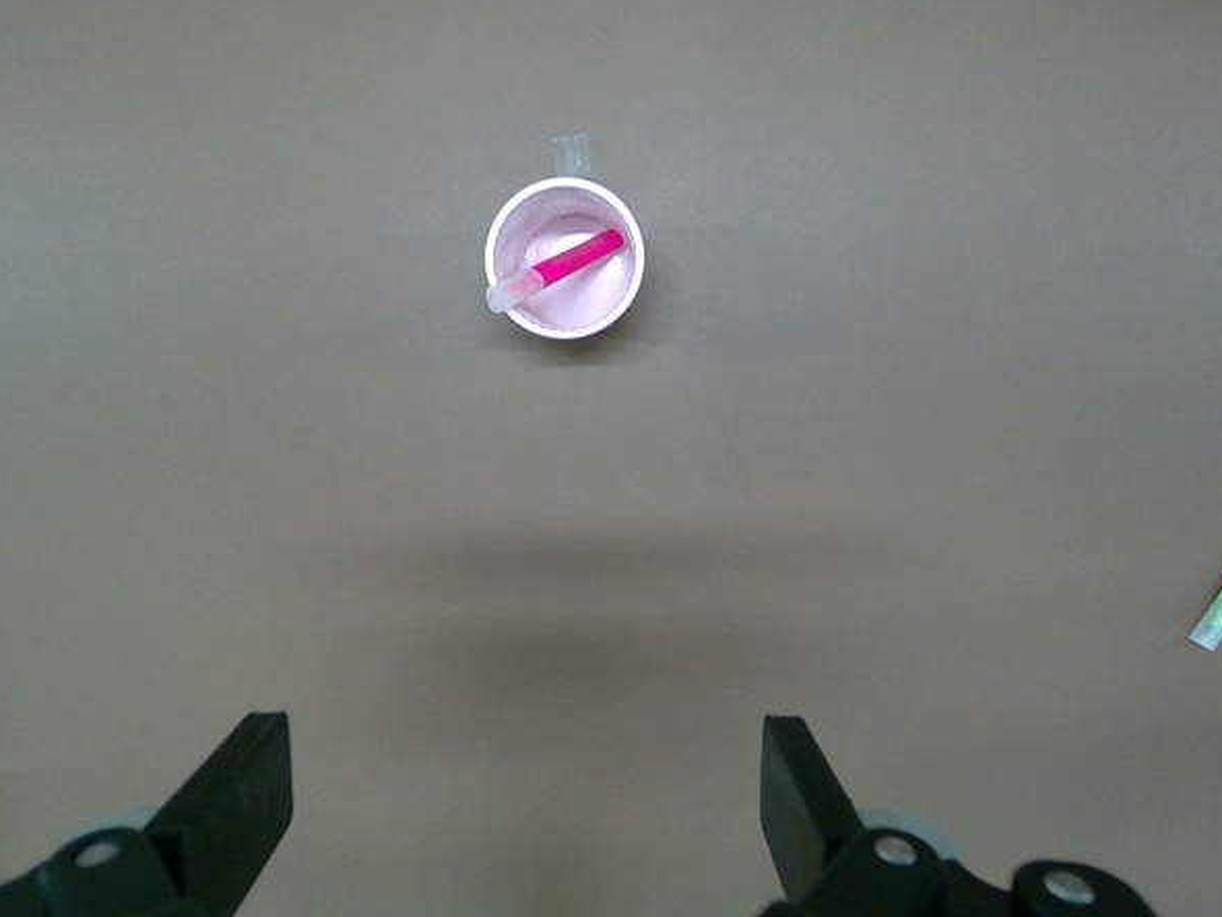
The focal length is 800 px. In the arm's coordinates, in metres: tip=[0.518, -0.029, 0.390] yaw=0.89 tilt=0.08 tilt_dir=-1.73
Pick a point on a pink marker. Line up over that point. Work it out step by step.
Pink marker: pixel (535, 277)
Spot straight below the gripper: (603, 449)
Gap right in the image ≈ -0.034 m
Gap up in the image ≈ 0.112 m
Image right, in the arm's axes = (cos(yaw), sin(yaw)) = (cos(0.89), sin(0.89)) = (0.629, 0.777)
Image up, in the arm's axes = (-sin(yaw), cos(yaw)) = (-0.777, 0.629)
Move = gap right × image right + gap up × image up = -0.034 × (0.629, 0.777) + 0.112 × (-0.777, 0.629) = (-0.108, 0.044) m
Goal = tip + move = (0.518, -0.029) + (-0.108, 0.044) = (0.410, 0.015) m
Distance to move = √((-0.108)² + 0.044²) = 0.117 m
Lined up before the move (within 0.02 m)? 0.117 ≥ 0.02, so no
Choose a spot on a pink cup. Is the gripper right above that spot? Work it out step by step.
Pink cup: pixel (558, 213)
Spot straight below the gripper: (603, 449)
Gap right in the image ≈ -0.024 m
Gap up in the image ≈ 0.154 m
Image right, in the arm's axes = (cos(yaw), sin(yaw)) = (cos(0.89), sin(0.89)) = (0.629, 0.777)
Image up, in the arm's axes = (-sin(yaw), cos(yaw)) = (-0.777, 0.629)
Move = gap right × image right + gap up × image up = -0.024 × (0.629, 0.777) + 0.154 × (-0.777, 0.629) = (-0.135, 0.078) m
Goal = tip + move = (0.518, -0.029) + (-0.135, 0.078) = (0.383, 0.049) m
Distance to move = √((-0.135)² + 0.078²) = 0.156 m
Lined up (within 0.02 m)? 0.156 ≥ 0.02, so no
